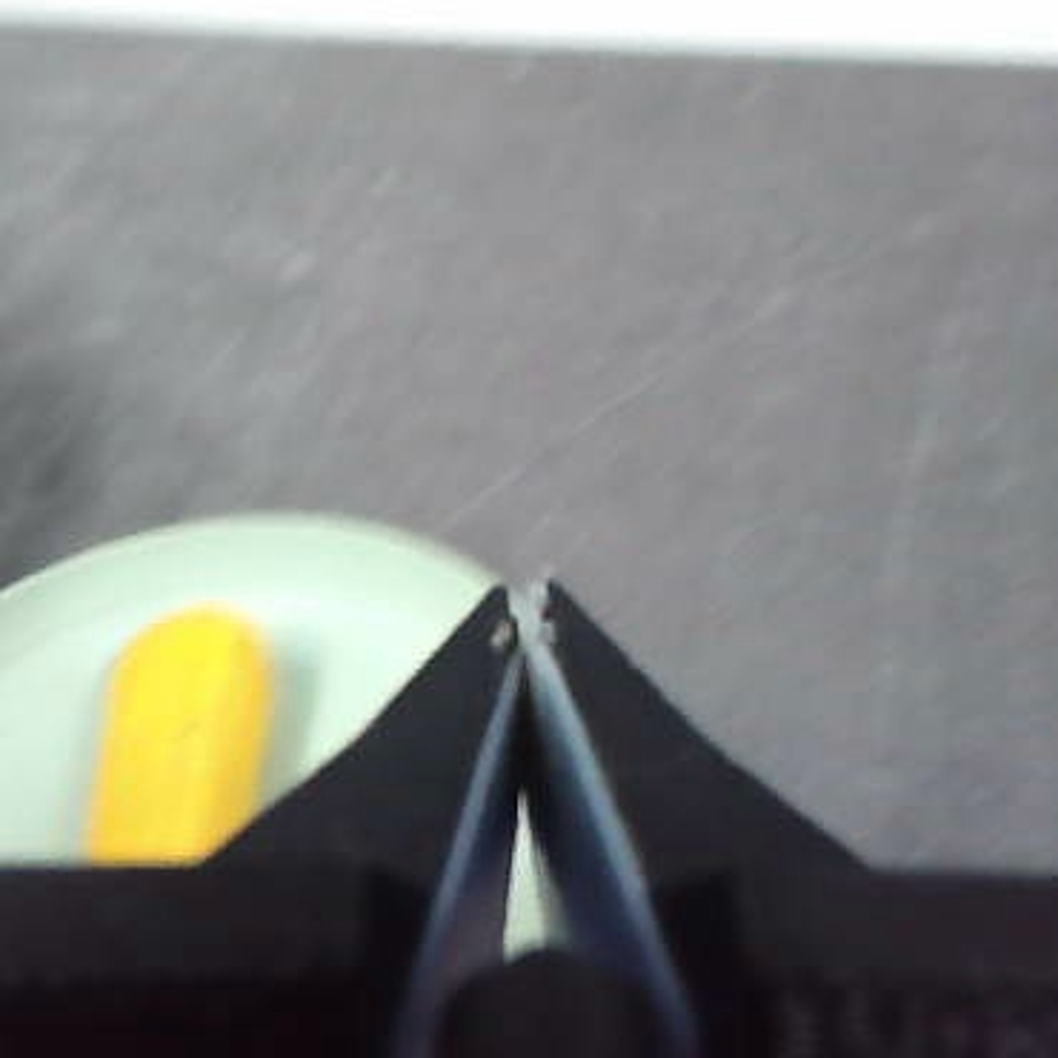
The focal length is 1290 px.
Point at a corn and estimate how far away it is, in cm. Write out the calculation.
Position in the image: (181, 730)
Opposite edges: (102, 725), (266, 746)
Apparent span = √((266 - 102)² + (746 - 725)²) = 165 px
Physical span ≈ 4.0 cm
Depth = focal length · physical span / apparent span = 1290 · 4.0 / 165 = 31.3 cm
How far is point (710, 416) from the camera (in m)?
0.478
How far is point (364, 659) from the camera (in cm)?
37.5
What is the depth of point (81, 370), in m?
0.515
